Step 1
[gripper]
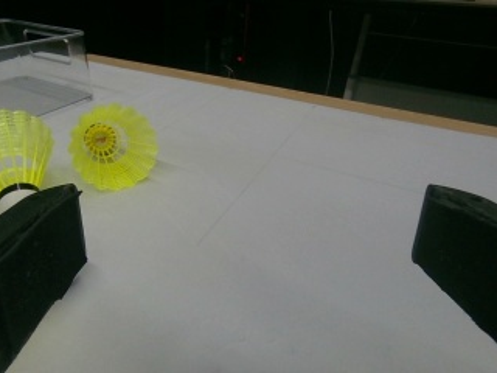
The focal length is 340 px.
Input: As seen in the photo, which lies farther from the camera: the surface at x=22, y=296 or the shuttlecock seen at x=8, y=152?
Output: the shuttlecock seen at x=8, y=152
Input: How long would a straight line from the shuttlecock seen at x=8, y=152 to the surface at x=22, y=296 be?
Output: 19.8 cm
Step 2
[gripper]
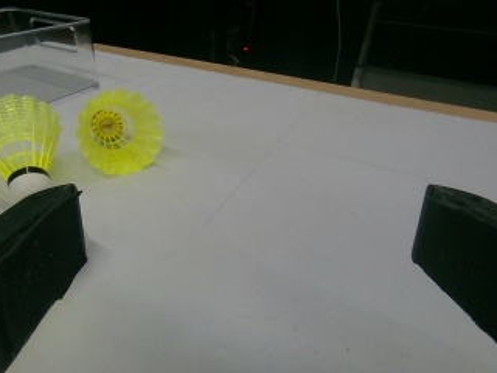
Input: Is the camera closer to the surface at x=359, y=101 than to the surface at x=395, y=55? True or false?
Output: true
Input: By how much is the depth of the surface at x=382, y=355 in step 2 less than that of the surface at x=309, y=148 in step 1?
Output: 17.5 cm
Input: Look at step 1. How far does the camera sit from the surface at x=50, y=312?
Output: 16.1 cm
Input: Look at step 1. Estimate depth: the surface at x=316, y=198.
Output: 26.2 cm
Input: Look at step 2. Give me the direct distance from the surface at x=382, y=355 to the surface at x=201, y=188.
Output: 15.1 cm
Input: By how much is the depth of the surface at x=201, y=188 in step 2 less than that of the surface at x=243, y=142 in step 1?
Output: 8.5 cm
